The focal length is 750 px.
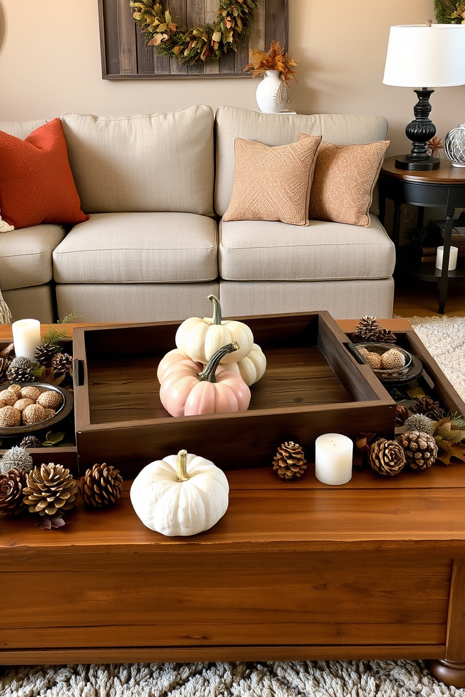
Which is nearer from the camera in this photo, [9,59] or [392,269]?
[392,269]

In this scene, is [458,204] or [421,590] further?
[458,204]

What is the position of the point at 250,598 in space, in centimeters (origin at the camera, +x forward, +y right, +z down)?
(139, 3, 45)

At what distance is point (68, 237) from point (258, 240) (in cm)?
79

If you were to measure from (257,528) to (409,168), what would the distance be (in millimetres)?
2495

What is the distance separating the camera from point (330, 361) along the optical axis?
1.84m

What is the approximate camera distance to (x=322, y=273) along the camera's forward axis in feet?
9.96

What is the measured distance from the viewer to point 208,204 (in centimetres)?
349

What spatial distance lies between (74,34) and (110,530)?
307 centimetres

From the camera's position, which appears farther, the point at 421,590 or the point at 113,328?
the point at 113,328

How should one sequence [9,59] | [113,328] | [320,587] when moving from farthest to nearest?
[9,59]
[113,328]
[320,587]

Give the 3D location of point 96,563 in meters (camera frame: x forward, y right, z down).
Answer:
(1.35, -0.24, 0.38)

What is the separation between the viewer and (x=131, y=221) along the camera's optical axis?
10.6ft

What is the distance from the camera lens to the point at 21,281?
2930 mm

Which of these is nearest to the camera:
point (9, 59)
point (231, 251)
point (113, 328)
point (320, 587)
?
point (320, 587)

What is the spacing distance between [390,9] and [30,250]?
220cm

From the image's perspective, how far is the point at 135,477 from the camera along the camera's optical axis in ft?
4.80

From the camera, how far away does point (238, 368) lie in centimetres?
167

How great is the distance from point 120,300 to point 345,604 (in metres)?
1.88

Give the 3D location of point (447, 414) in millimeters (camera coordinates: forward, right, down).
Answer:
(1664, 469, 144)

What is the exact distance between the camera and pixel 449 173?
3.32 m

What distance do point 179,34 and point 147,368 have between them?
2.36m

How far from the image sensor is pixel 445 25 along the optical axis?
3109 mm
